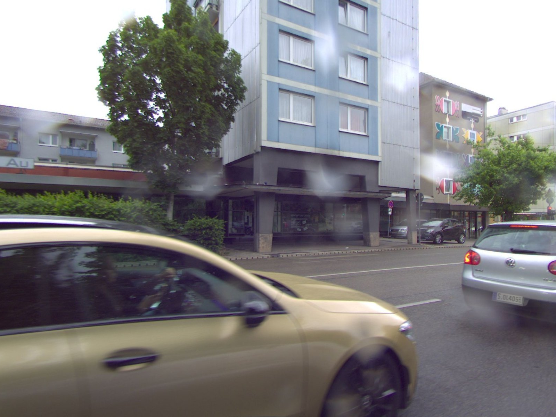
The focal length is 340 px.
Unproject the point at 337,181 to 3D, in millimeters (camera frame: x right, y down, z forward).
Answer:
(3806, -1649, 21994)

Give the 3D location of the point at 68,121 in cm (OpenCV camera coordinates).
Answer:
(-2484, -985, 4002)

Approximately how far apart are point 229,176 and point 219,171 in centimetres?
66

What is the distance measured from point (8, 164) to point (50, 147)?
1242 inches

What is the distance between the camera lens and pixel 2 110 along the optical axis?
1451 inches

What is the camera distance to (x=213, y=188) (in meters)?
16.5

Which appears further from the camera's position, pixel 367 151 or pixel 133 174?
pixel 367 151

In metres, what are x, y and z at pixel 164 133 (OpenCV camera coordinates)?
(-4.24, -2.69, 12.70)

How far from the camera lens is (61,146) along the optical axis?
128ft

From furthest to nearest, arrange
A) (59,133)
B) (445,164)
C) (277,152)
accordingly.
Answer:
(59,133) → (445,164) → (277,152)

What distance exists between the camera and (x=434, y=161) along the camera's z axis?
36257 millimetres

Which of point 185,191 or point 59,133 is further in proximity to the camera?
point 59,133

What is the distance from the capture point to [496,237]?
4884mm

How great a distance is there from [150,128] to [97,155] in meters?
33.3

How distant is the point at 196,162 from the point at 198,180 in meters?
4.84

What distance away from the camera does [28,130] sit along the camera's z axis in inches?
1494

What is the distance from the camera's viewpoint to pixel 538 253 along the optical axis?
4.51 meters

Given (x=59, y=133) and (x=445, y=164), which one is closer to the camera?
(x=445, y=164)

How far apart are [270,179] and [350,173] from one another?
6897mm

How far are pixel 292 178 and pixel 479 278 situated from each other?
17.3 meters

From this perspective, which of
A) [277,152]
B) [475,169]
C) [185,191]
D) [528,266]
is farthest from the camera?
[475,169]

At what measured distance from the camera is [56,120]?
39.4 m

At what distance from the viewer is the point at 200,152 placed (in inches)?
552
